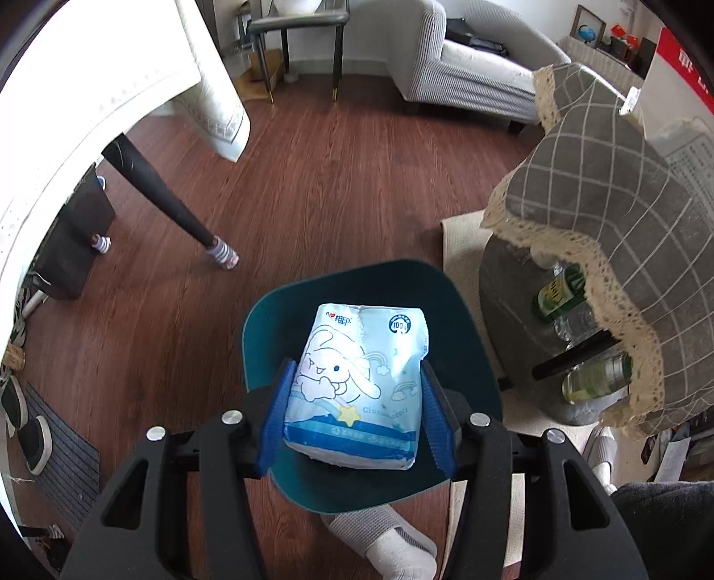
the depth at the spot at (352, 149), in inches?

32 in

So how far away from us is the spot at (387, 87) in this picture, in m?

1.11 m

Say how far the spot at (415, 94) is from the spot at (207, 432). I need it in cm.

113 cm

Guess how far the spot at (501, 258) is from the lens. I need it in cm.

48 cm

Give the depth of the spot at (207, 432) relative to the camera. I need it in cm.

6 cm

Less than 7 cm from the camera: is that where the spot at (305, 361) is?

nope

